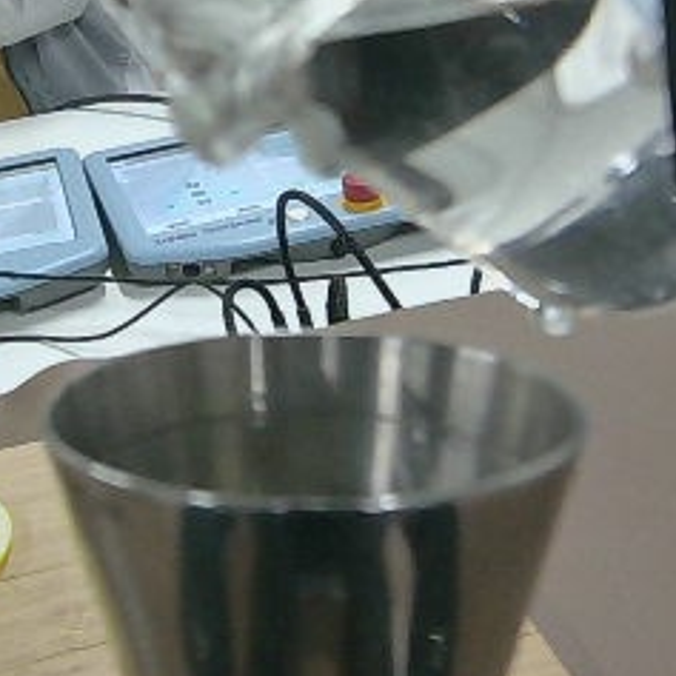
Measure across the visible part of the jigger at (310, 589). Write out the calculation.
True size ~ 4.8 cm
Edges: (95, 589), (534, 589)
Size in pixels = 534 - 95 = 439 px
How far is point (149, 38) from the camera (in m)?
0.141
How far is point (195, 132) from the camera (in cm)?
13.6
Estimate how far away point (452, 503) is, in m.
0.126
